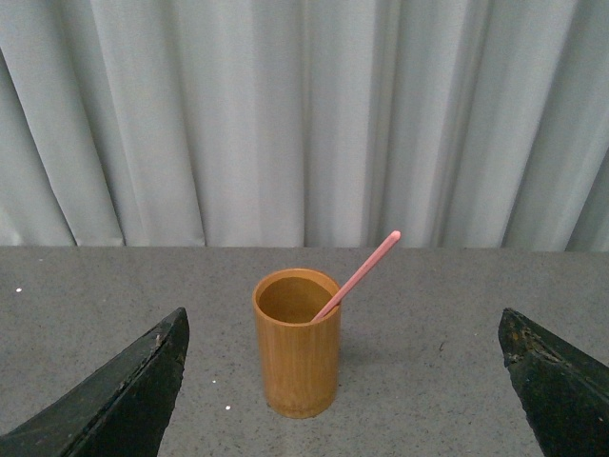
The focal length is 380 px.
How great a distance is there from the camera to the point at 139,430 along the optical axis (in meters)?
0.08

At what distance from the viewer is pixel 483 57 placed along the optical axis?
21.64 inches

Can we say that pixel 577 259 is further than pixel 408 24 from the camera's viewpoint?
Yes

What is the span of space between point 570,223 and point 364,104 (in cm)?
42.6

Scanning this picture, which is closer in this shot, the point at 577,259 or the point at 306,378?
the point at 306,378

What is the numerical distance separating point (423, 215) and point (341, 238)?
14.7 cm

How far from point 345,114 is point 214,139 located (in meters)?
0.20

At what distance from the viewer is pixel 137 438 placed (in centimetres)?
7.6

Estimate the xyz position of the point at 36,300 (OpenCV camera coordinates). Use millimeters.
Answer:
(-380, 96, 531)

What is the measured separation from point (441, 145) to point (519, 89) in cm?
13.3

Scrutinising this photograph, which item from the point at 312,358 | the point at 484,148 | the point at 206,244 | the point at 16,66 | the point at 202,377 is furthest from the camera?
the point at 206,244

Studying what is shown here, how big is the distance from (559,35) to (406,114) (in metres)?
0.21

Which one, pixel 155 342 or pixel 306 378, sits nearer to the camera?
pixel 155 342

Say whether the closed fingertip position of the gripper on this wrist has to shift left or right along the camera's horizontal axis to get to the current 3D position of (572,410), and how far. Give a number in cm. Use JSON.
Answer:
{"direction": "right", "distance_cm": 4.6}

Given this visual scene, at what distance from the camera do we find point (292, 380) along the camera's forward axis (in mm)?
350

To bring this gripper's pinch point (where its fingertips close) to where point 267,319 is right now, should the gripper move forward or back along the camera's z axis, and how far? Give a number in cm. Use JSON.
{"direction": "forward", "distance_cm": 21.9}

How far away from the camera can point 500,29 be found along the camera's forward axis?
52.6 cm

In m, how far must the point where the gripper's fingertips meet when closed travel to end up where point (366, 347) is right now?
0.38

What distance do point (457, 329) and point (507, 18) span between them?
429mm

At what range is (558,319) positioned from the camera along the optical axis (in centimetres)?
50.3

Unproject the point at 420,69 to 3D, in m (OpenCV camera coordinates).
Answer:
(0.167, -0.238, 0.548)

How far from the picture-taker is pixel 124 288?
55.2 centimetres

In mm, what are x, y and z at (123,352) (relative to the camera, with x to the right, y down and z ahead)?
(-38, 25, 79)

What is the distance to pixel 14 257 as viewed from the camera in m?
0.62

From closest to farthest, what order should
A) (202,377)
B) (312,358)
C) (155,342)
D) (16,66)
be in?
(155,342) → (312,358) → (202,377) → (16,66)

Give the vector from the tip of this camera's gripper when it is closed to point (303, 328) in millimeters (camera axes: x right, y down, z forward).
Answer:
(-10, 58, 216)

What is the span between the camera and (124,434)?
7.1 cm
